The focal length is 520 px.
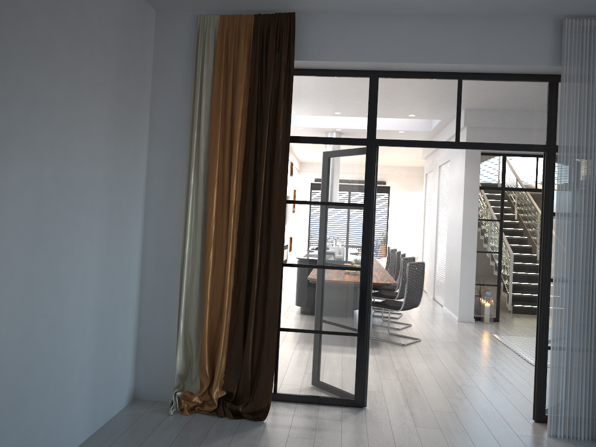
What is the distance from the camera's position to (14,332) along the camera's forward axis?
2.52 m

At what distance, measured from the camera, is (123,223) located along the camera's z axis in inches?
146

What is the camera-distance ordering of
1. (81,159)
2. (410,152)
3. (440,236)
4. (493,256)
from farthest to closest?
(410,152)
(440,236)
(493,256)
(81,159)

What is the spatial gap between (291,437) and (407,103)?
2.64 metres

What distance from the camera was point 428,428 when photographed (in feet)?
12.3

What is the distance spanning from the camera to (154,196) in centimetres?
408

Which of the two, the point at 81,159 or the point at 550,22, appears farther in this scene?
the point at 550,22

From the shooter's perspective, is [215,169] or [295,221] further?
[295,221]

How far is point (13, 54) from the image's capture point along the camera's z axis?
241 centimetres

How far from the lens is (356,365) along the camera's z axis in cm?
411

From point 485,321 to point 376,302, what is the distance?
249 cm

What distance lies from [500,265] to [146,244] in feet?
20.1

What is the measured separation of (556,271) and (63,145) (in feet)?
11.1

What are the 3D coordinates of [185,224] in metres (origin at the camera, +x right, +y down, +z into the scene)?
(-0.87, 0.11, 3.99)

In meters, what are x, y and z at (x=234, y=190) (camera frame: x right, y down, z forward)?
(-0.48, -0.15, 3.90)

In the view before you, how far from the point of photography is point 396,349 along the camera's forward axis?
20.0 ft

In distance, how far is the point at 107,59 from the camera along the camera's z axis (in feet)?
11.0

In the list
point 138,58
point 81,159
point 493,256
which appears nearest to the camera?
point 81,159

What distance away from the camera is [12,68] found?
2.41 meters

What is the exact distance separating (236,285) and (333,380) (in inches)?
43.9

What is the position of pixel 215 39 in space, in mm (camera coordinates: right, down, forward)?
(-646, -1334, 4046)

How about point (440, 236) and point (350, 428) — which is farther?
point (440, 236)

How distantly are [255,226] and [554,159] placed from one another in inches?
93.6
